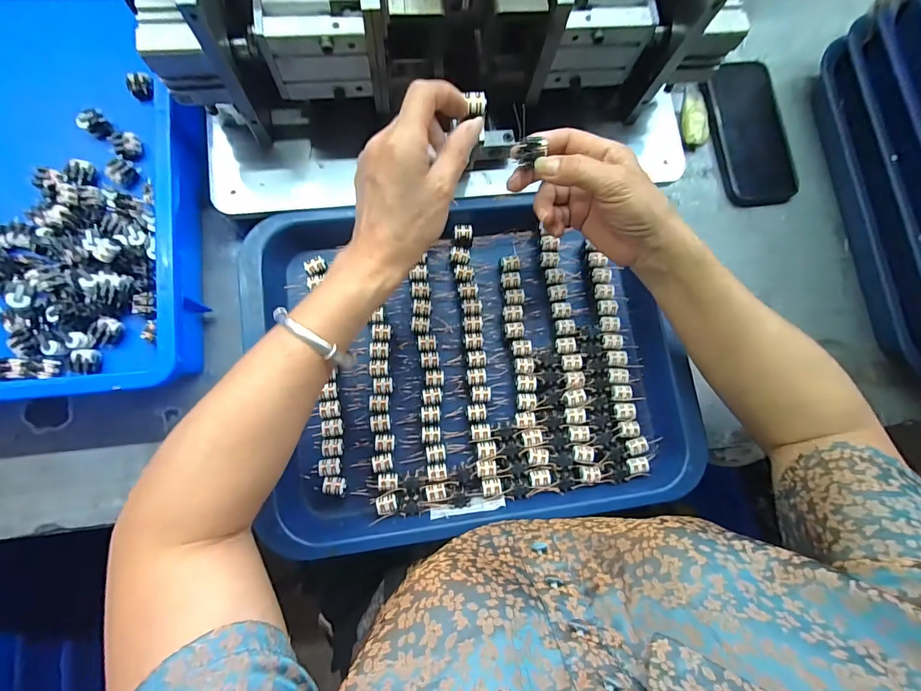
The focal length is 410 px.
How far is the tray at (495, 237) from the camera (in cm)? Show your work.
Edge pixels: (244, 347), (678, 347)
Real size parallel to the image plane ≈ 40.2 cm
Size in the image = 678 - 244 = 434 px
Distance = focal length × real size / size in the image = 410 × 40.2 / 434 = 38.0 cm
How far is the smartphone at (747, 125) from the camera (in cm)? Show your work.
Edge pixels: (730, 62), (766, 205)
Real size parallel to the image plane ≈ 16.4 cm
Size in the image = √((766 - 730)² + (205 - 62)²) = 147 px
Distance = focal length × real size / size in the image = 410 × 16.4 / 147 = 45.7 cm
